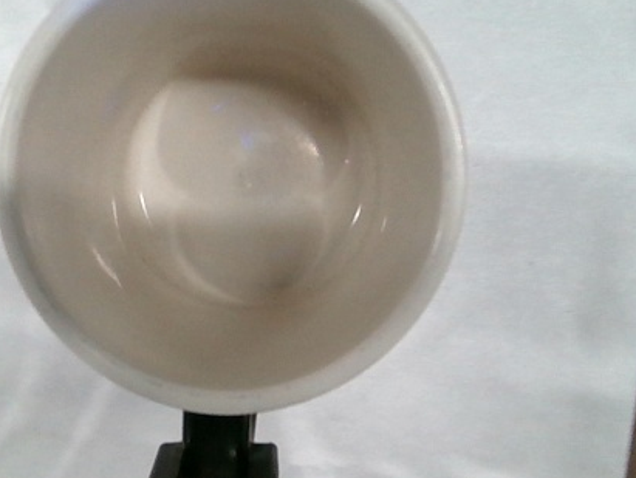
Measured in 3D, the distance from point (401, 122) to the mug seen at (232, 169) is 2.6 inches.
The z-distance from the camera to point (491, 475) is 13.9 inches.
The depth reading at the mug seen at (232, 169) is 7.8 inches.
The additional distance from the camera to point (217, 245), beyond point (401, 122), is 1.8 inches.
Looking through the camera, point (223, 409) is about 5.0 inches away.
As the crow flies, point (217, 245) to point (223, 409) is 3.2 inches.
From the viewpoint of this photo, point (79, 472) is 13.8 inches away.
